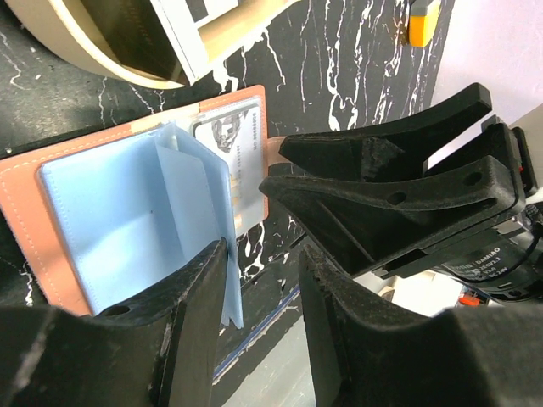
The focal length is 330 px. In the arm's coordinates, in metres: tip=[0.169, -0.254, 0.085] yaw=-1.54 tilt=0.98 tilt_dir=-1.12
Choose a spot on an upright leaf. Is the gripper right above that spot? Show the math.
Upright leaf: pixel (212, 229)
Spot straight below the gripper: (174, 207)
Error right in the picture: about -0.009 m (measured parallel to the ground, though from here the point appears right of the landing spot)
Error up in the picture: about 0.006 m (measured parallel to the ground, though from here the point appears below the landing spot)
Picture right, in the arm's axes = (cos(yaw), sin(yaw)) = (cos(-1.54), sin(-1.54)) = (0.031, -1.000)
Picture up, in the arm's axes = (-sin(yaw), cos(yaw)) = (1.000, 0.031)
Move = error right * picture right + error up * picture up = -0.009 * (0.031, -1.000) + 0.006 * (1.000, 0.031) = (0.006, 0.009) m
Goal = tip + move = (0.169, -0.254) + (0.006, 0.009) = (0.175, -0.245) m
Distance to move = sqrt(0.006^2 + 0.009^2) = 0.011 m
Lined up (within 0.02 m)? 0.011 < 0.02, so yes
